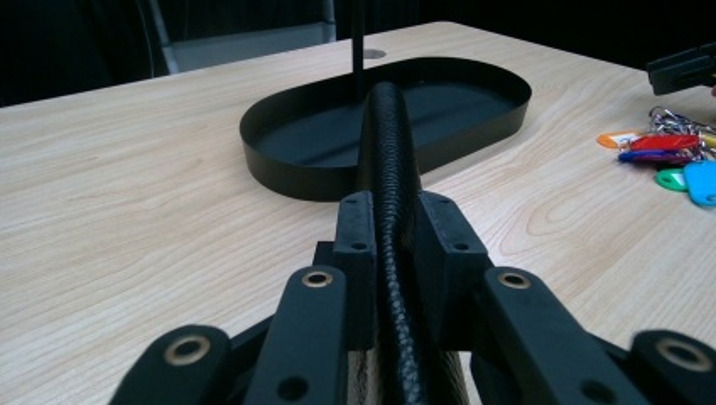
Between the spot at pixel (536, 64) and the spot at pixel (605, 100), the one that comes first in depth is the spot at pixel (605, 100).
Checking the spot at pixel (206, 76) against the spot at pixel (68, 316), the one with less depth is the spot at pixel (68, 316).
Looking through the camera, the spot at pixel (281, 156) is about 319 millimetres away.
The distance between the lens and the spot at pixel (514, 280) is 72 millimetres.
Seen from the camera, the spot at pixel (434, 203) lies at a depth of 94 millimetres.
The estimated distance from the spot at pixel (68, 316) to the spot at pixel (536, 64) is 581 millimetres.
